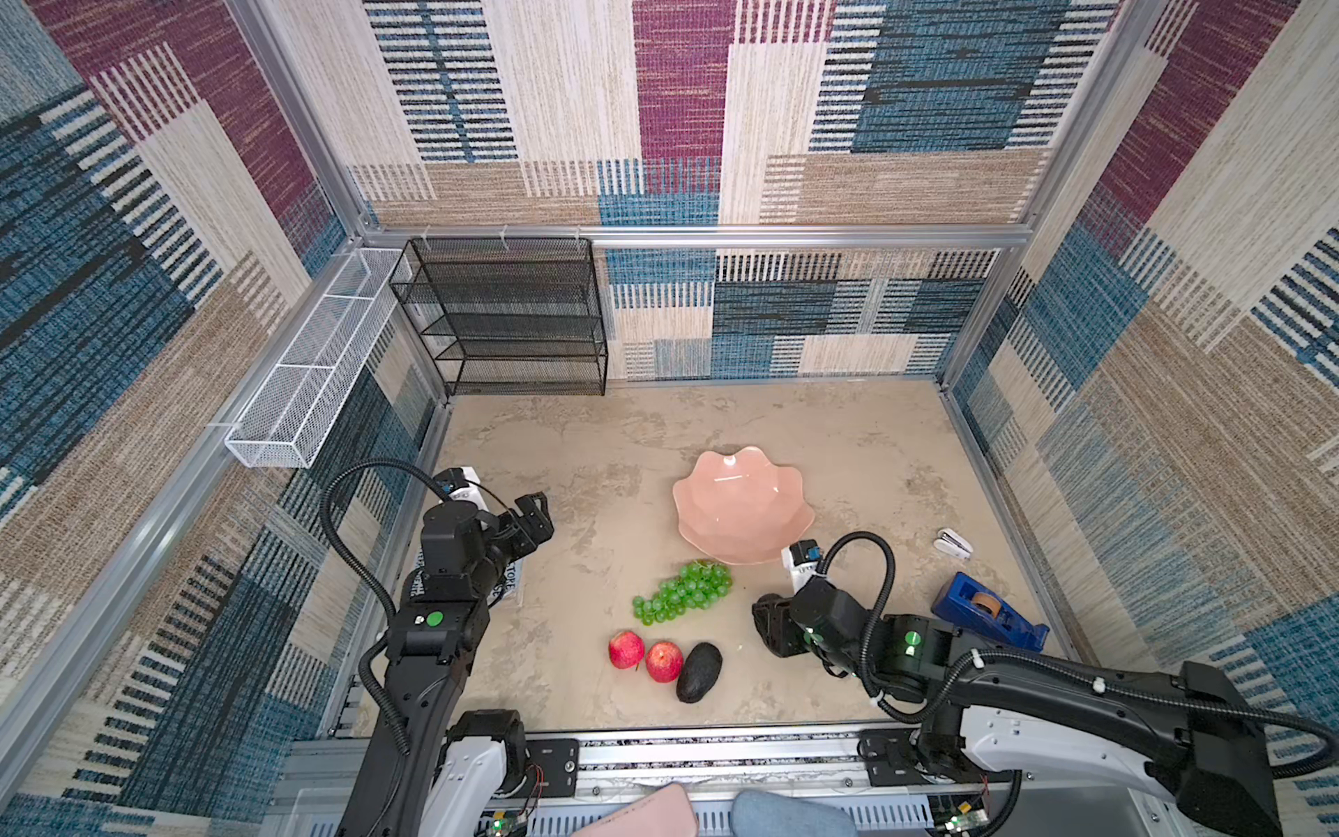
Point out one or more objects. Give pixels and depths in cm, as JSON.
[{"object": "red fake apple", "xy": [664, 660], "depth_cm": 79.5}, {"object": "blue denim object front", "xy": [755, 807], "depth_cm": 69.4}, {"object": "black mesh shelf rack", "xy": [496, 316], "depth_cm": 113.2}]
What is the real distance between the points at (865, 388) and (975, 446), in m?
0.267
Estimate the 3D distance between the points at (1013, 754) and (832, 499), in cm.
50.1
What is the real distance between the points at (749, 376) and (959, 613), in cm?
66.8
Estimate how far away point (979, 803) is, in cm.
72.3
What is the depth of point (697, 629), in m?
0.886
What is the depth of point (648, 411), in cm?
119.2
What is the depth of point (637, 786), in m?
0.736
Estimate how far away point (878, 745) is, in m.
0.759
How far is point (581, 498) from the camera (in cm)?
104.1
